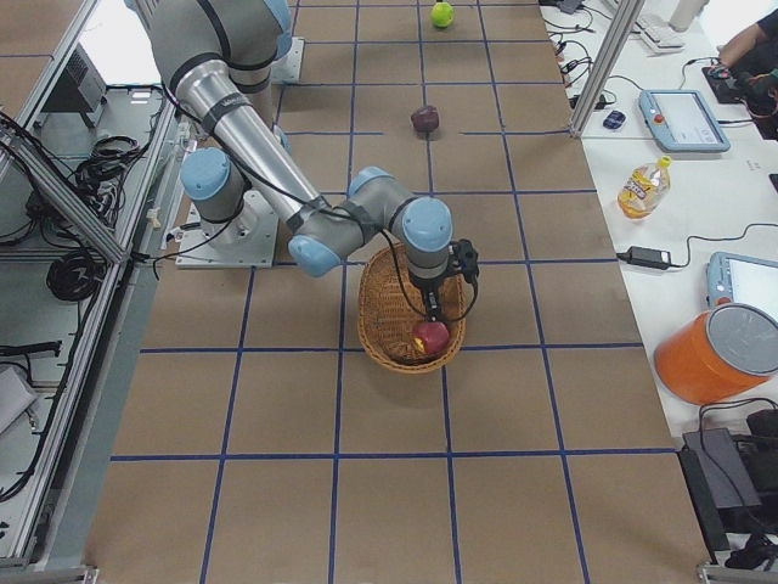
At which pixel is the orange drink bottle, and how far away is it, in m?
(647, 185), 1.251 m
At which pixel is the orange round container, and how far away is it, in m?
(722, 353), 0.916 m
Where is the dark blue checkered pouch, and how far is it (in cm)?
(614, 119), 152.6 cm
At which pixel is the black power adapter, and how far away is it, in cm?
(657, 258), 125.5 cm
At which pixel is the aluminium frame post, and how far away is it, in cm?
(597, 89), 125.5 cm
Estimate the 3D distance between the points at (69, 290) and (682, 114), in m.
2.468
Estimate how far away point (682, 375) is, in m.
1.015
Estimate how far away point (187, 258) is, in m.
1.177
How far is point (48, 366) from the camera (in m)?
1.725
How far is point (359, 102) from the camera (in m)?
1.494
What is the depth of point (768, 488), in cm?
89.2
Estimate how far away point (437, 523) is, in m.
0.882
